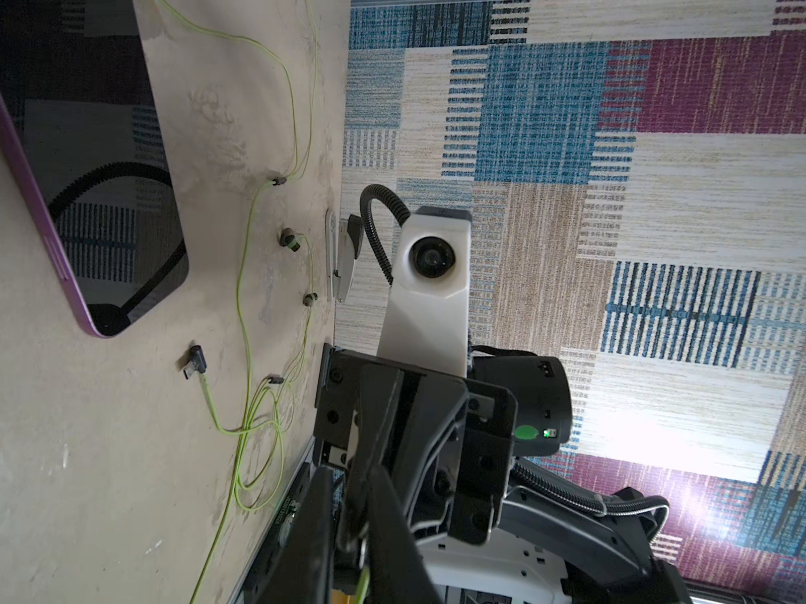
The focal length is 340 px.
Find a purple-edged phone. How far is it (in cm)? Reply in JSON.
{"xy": [89, 130], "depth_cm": 13.6}
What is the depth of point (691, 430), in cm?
62.5
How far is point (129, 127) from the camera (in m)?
0.154
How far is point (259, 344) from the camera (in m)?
0.327
